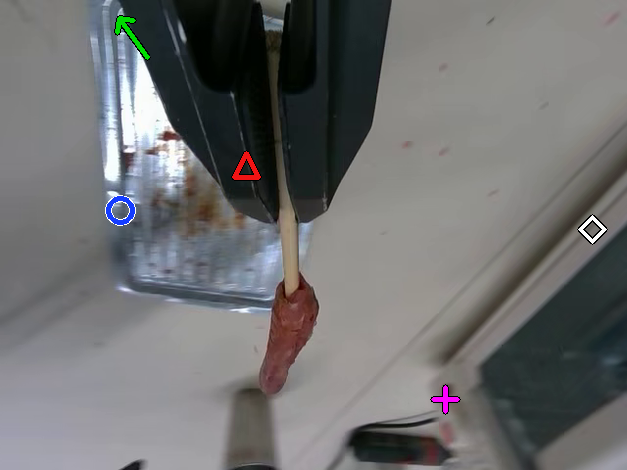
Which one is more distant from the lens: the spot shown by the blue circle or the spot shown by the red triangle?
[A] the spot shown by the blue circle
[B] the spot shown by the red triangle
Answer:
A
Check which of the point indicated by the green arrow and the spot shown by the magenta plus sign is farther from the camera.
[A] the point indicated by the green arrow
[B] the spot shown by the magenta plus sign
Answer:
B
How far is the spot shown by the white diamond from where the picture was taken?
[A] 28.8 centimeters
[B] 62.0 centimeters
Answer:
A
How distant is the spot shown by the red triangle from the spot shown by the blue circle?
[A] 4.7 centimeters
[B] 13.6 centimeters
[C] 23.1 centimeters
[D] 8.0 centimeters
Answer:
C
